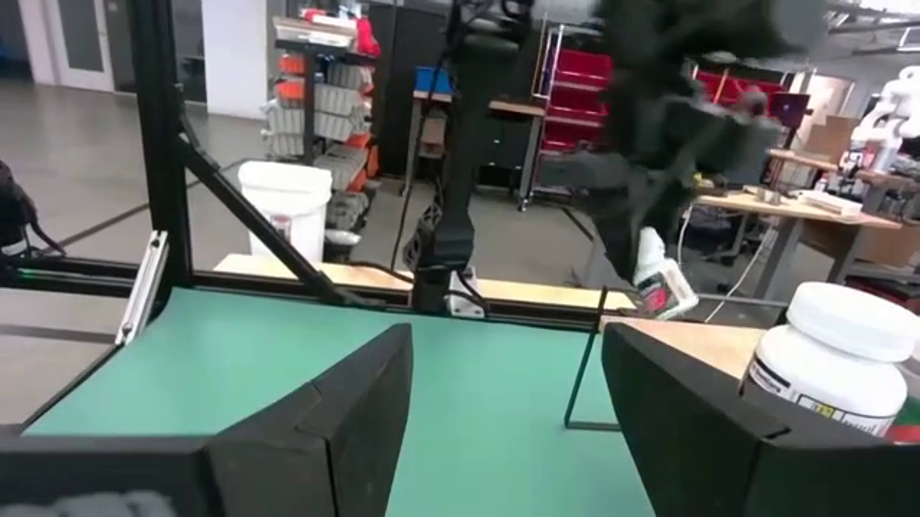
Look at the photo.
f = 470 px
Prompt: If I drag the white bottle near <669, 296> straight away from the white cap near <864, 325>, which way does it move in the image, left or right?
Response: left

Prompt: If the gripper moved a little to the left in this view, would it get closer to the white bottle near <669, 296>?
Response: no

Prompt: Would the white bottle near <669, 296> need a longer hook than the white cap near <864, 325> to pull it in to the camera?
Response: yes

Prompt: Suppose the white cap near <864, 325> were placed in the white bottle near <669, 296>'s spot. Would it appear larger in the camera image than it does now?
Response: no

